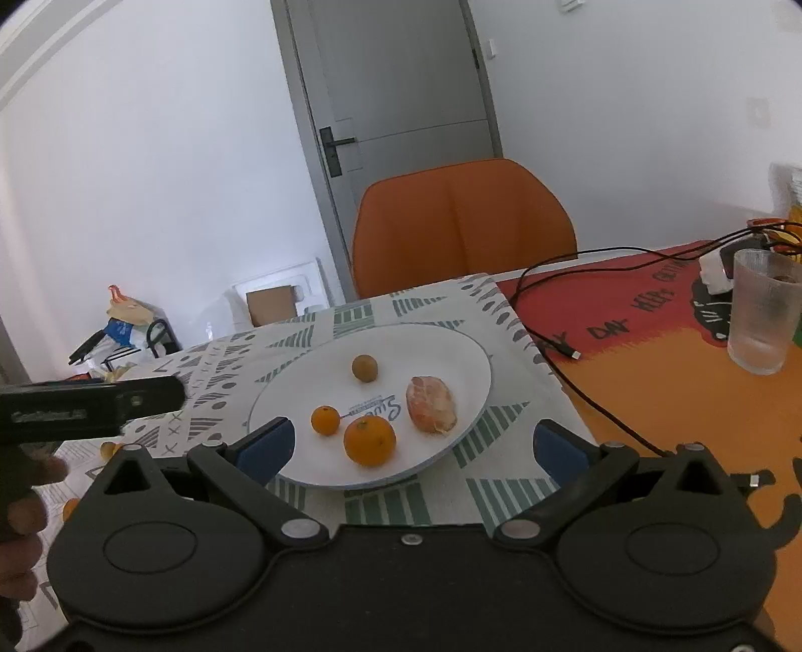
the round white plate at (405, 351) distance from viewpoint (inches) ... 14.7
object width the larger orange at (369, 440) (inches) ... 1.5
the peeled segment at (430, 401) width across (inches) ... 1.5
